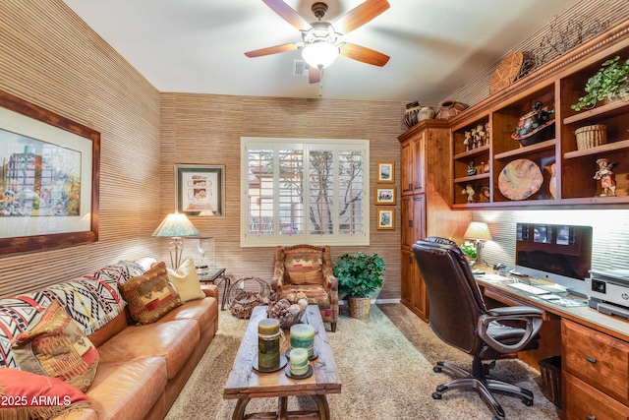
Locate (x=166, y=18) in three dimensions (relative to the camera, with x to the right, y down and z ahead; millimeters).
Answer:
(-1225, -1587, 2346)

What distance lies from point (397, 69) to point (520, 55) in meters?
1.14

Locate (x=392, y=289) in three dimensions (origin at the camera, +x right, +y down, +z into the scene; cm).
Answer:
(114, 116, 413)

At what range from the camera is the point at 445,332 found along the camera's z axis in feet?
6.56

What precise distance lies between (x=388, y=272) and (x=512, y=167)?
214 centimetres

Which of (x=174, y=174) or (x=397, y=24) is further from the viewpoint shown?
(x=174, y=174)

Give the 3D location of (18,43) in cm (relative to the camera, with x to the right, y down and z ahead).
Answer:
(-194, -108, 185)

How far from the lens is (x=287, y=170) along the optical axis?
3992mm

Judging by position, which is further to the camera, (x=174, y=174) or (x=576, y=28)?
(x=174, y=174)

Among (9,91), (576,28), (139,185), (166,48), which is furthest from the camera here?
(139,185)

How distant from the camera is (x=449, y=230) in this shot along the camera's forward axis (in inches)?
136

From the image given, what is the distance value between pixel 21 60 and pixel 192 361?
2444 mm

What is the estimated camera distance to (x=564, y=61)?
1.98 meters

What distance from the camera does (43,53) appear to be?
6.68 ft

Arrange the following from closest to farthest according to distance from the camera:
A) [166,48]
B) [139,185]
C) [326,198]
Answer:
[166,48] < [139,185] < [326,198]

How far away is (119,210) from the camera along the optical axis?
2.98m

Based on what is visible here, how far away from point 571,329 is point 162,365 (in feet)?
8.10

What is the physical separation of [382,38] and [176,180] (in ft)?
10.0

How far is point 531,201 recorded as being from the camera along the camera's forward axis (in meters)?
2.32

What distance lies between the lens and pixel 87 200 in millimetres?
2455

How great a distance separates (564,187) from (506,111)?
1061mm

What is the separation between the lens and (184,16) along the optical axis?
2.32m

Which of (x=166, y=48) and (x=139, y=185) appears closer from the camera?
(x=166, y=48)
